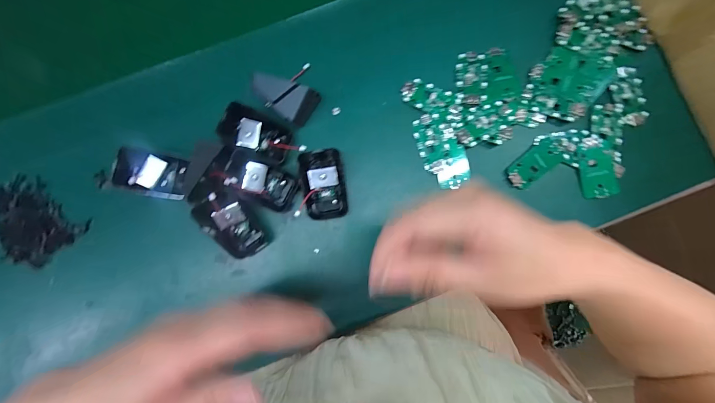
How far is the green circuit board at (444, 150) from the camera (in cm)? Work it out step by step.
Opposite edges: (428, 113), (455, 189)
True size ≈ 8.7 cm
Size in pixels = √((455 − 428)² + (189 − 113)²) = 81 px
Focal length ≈ 320 px
Depth = focal length × true size / size in pixels = 320 × 8.7 / 81 = 34.4 cm
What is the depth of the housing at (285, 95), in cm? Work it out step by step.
Opposite edges: (252, 75), (314, 110)
True size ≈ 7.3 cm
Size in pixels = √((314 − 252)² + (110 − 75)²) = 71 px
Depth = focal length × true size / size in pixels = 320 × 7.3 / 71 = 32.9 cm
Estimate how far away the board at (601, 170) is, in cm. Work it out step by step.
Opposite edges: (593, 135), (602, 198)
True size ≈ 6.9 cm
Size in pixels = √((602 − 593)² + (198 − 135)²) = 64 px
Depth = focal length × true size / size in pixels = 320 × 6.9 / 64 = 34.5 cm
